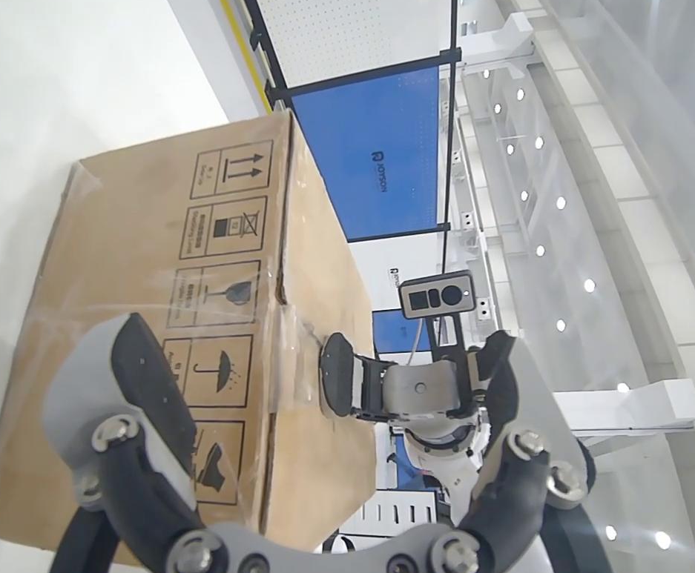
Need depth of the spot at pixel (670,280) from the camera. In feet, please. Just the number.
15.3
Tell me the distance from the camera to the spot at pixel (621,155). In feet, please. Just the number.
17.5
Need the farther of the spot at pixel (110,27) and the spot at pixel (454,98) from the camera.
spot at pixel (454,98)
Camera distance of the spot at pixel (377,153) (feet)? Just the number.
8.5
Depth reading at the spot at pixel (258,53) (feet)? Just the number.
7.0
